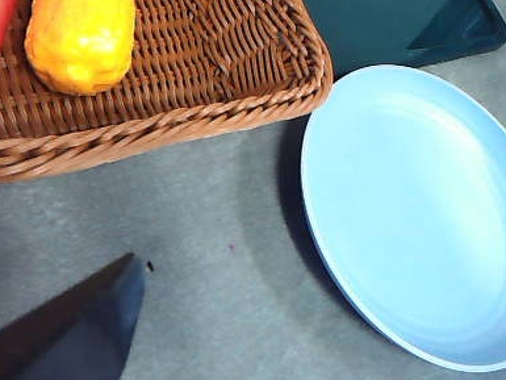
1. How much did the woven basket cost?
Can't tell from the photo.
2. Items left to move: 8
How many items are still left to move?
There are 8 items left to move.
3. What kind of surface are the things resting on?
They are resting on a plain grey surface.
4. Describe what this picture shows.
A brown woven basket holding a yellow-orange item sits near a light blue oval dish on a grey surface, with a dark green object behind and a dark gripper part at the lower left.
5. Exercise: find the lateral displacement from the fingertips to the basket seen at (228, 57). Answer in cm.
left: 6.1
